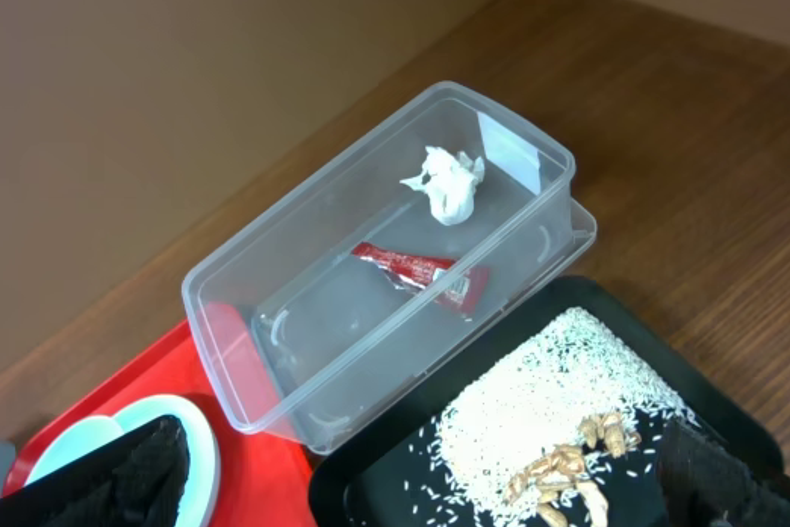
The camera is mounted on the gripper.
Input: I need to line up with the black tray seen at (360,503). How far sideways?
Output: left by 4.8 cm
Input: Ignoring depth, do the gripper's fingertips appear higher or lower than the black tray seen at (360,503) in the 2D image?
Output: higher
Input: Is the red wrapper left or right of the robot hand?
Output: left
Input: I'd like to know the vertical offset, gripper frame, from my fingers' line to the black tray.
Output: down by 25.6 cm
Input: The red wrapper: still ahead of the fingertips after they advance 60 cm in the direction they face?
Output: no
